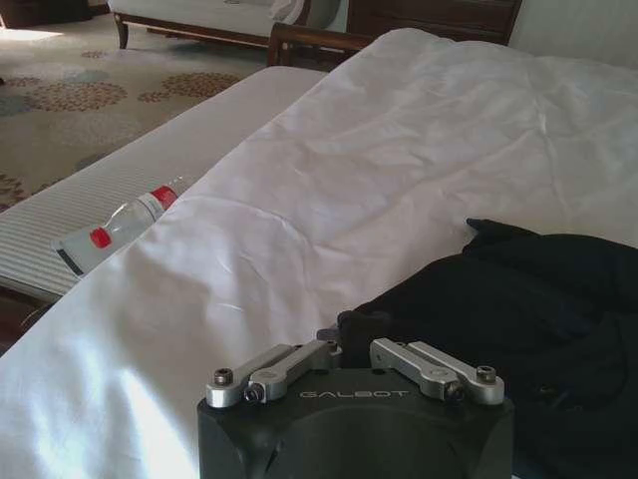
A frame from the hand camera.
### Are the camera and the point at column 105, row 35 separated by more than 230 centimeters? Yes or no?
Yes

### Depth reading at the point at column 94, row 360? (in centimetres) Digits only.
27.0

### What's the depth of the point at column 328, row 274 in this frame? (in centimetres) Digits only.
39.5

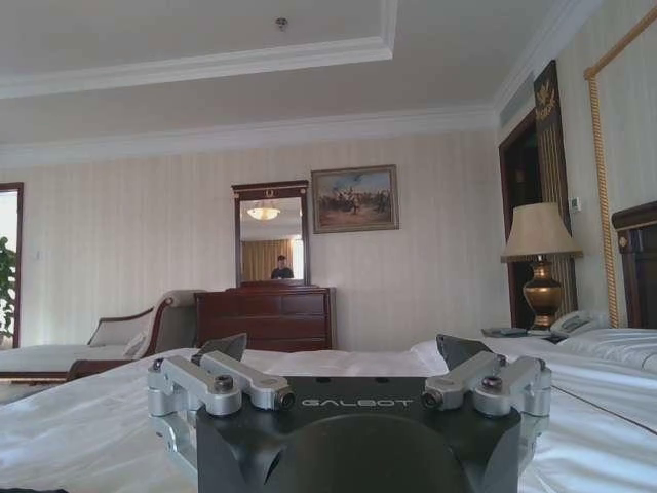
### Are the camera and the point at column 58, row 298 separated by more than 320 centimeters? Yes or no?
Yes

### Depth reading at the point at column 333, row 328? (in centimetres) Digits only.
367.6

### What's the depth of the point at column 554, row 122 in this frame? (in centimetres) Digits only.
251.7

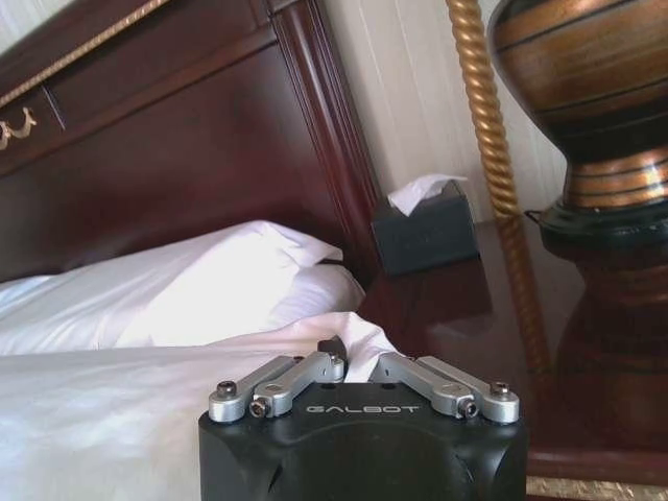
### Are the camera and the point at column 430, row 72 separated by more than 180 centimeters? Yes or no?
No

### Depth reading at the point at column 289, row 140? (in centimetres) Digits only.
74.9

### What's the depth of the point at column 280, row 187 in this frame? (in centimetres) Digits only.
79.7

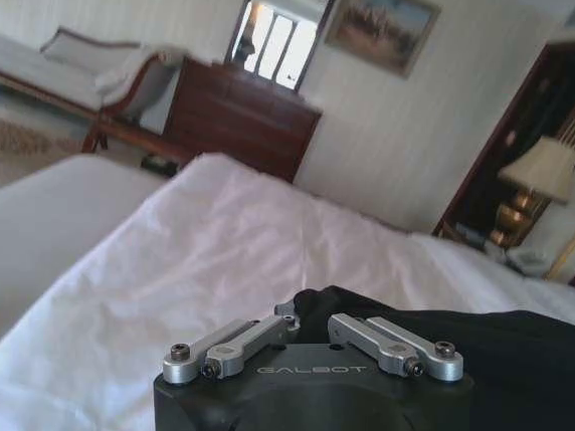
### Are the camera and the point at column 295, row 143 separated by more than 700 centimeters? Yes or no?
No

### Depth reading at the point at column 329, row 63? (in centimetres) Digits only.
347.8

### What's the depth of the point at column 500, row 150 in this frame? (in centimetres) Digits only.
355.6

